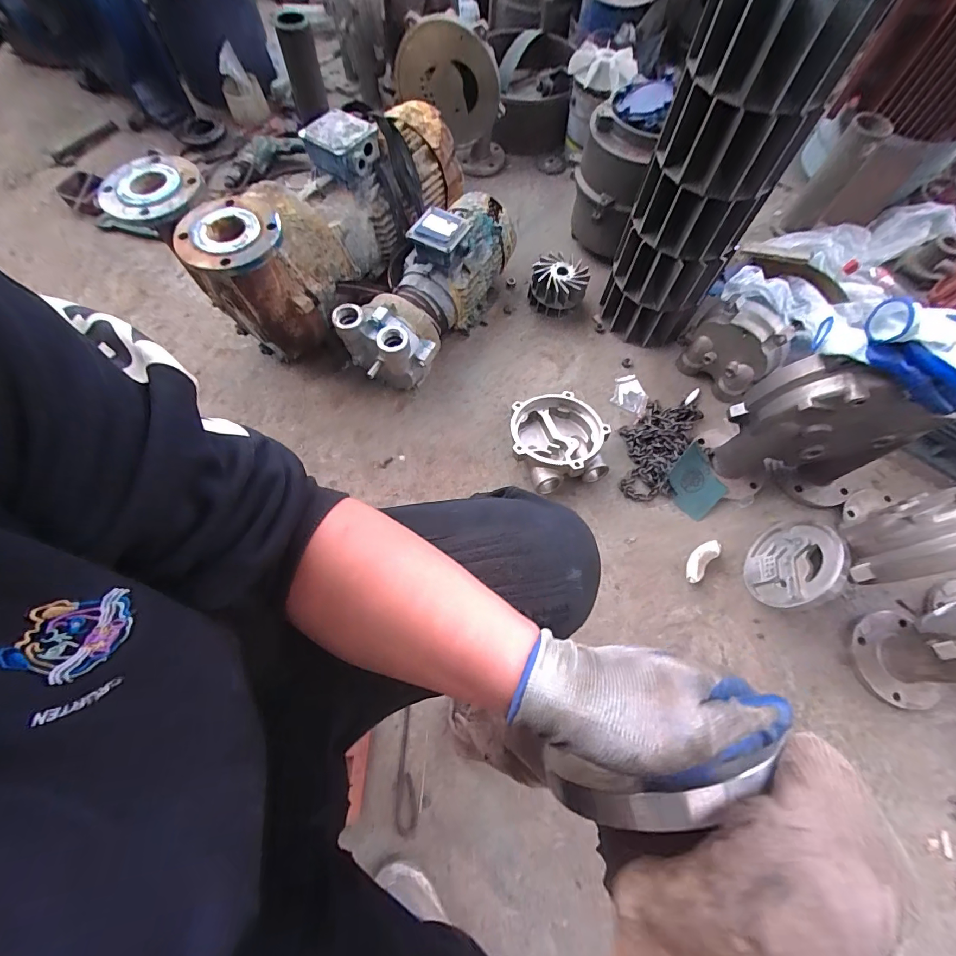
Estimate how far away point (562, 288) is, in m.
1.036
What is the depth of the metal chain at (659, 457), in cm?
96.9
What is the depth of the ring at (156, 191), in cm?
73.6
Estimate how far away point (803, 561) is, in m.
0.798
